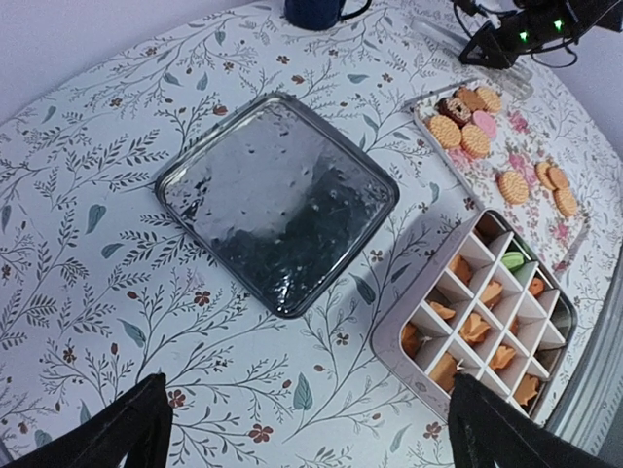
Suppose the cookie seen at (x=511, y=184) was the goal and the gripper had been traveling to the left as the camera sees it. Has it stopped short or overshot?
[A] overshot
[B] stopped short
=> [A] overshot
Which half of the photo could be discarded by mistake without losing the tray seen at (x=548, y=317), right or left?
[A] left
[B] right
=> [A] left
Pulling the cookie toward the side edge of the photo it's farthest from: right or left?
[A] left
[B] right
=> [A] left
